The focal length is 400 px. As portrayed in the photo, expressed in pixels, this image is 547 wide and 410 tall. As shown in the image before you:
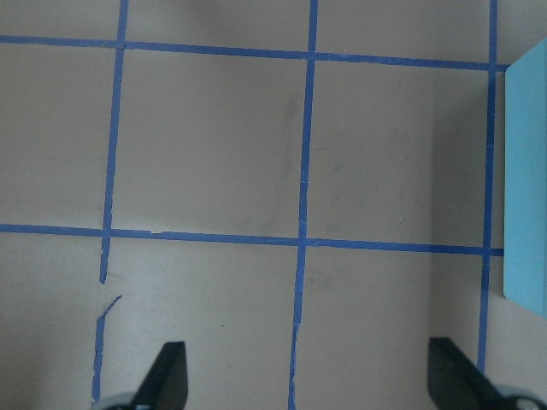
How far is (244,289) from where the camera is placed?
0.50m

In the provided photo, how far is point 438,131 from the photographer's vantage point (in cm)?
51.3

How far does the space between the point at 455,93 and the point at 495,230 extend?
184mm

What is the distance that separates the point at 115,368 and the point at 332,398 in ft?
0.90

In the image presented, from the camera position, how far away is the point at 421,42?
1.692 feet

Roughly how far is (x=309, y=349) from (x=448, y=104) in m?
0.36

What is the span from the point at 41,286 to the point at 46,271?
0.80 inches

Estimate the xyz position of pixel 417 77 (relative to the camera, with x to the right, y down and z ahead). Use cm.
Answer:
(18.4, -16.6, 51.4)

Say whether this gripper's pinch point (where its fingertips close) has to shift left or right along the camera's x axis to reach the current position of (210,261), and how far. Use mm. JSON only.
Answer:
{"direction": "left", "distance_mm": 94}

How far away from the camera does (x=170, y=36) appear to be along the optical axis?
50.9cm

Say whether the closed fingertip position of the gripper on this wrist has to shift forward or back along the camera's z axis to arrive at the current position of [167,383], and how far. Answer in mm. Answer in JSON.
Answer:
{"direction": "back", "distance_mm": 39}

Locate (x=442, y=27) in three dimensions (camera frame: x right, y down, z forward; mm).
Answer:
(218, -232, 517)

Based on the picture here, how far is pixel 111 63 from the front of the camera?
506mm

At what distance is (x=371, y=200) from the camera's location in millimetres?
510

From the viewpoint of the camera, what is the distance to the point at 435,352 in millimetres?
138

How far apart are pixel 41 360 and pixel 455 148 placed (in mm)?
591

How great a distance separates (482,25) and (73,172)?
0.56 metres

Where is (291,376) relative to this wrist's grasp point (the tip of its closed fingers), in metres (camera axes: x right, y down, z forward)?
(0.008, 0.159, 0.342)

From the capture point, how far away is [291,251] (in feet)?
1.66

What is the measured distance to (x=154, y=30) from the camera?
509 mm

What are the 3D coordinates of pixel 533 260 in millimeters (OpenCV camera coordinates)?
(291, 63, 445)

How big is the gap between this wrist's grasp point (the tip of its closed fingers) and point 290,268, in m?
0.35
